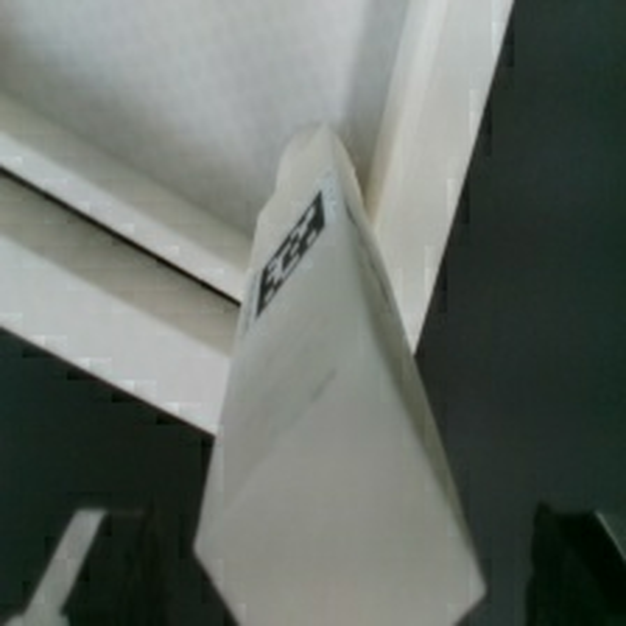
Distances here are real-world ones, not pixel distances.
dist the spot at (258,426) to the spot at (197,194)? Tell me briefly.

Just about 0.125 m.

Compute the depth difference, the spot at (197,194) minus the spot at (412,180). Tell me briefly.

Something like 0.025 m.

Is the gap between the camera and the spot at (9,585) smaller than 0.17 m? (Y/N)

N

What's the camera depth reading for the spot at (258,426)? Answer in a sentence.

I'd estimate 0.065 m.

